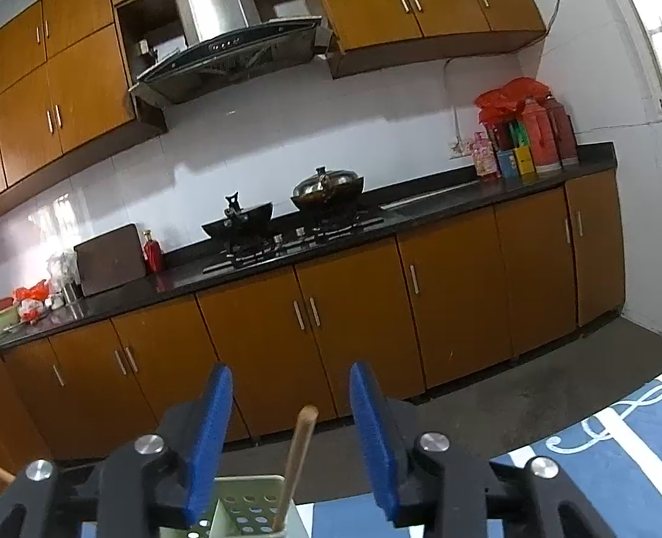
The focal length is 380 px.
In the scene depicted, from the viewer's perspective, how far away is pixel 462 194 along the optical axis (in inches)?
60.32

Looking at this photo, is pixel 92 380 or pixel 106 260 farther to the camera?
pixel 106 260

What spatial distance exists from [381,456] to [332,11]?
5.525 feet

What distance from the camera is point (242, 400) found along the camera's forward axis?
139.9 centimetres

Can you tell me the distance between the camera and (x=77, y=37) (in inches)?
47.85

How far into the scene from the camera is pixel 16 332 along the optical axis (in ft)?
4.581

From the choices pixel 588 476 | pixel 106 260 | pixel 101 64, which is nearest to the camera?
pixel 588 476

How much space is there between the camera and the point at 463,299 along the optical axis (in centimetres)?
139.2

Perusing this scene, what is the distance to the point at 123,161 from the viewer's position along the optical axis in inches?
67.18

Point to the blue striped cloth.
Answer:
(632, 495)

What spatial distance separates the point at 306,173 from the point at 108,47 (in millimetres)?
1138

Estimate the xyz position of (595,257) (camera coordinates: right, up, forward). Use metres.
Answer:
(1.204, 0.060, 1.409)

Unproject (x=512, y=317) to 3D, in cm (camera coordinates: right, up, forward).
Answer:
(75.6, -19.2, 143.0)

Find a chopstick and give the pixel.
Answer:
[296,464]

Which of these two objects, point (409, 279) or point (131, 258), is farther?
point (131, 258)

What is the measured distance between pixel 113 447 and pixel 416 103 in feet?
7.368

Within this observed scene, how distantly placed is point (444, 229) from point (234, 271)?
76.8 cm

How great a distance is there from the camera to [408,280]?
135.9 centimetres

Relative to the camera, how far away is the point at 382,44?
138.3cm
